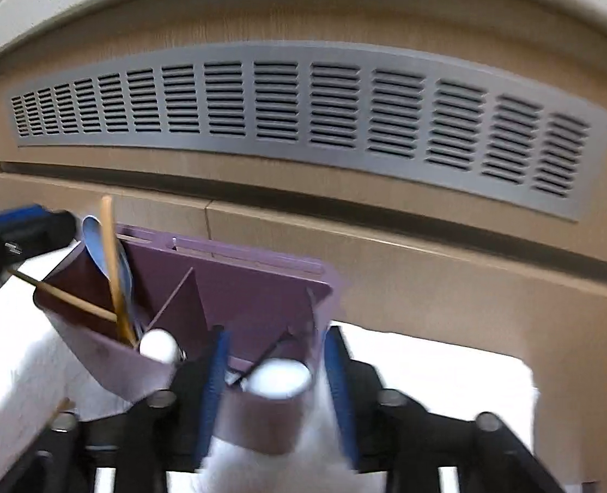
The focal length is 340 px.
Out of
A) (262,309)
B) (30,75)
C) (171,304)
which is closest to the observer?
(171,304)

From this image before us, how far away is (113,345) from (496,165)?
0.808ft

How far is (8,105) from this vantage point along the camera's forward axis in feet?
0.90

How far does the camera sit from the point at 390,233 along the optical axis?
0.25 metres

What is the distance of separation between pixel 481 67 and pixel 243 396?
0.21m

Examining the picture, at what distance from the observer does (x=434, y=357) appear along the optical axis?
0.26 m

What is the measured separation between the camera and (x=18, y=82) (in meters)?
0.25

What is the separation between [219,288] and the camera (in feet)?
0.70

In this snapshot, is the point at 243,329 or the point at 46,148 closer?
the point at 243,329

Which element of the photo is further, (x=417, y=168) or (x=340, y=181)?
(x=340, y=181)

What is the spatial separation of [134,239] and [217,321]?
0.08m

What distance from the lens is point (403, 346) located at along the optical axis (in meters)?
0.27

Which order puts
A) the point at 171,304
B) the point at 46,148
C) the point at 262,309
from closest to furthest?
the point at 171,304 < the point at 262,309 < the point at 46,148

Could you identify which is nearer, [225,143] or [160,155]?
[225,143]

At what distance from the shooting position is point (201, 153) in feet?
0.80

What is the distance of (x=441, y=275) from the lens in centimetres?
24.2

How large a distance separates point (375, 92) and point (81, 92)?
0.26 metres

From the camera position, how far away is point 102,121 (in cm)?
25.1

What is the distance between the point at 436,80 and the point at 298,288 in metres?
0.15

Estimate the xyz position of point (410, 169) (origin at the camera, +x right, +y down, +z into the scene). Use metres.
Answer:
(0.069, -0.049, 0.203)

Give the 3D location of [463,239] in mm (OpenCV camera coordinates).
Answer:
(122, -5, 234)

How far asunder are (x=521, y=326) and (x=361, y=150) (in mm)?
204

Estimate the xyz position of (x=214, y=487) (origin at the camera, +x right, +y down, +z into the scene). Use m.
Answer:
(-0.056, 0.162, 0.176)
